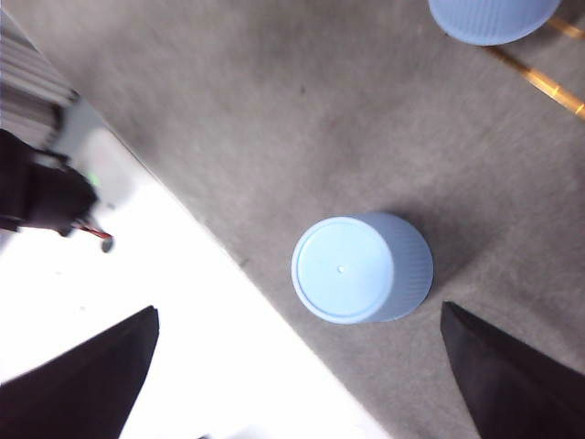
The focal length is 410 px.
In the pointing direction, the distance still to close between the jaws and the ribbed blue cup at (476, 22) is 17 cm.
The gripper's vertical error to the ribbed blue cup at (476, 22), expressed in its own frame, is 9 cm up.
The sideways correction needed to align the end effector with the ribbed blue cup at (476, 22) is 11 cm to the right.
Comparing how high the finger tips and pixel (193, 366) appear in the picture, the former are higher.
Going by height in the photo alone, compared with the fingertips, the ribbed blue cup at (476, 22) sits higher.
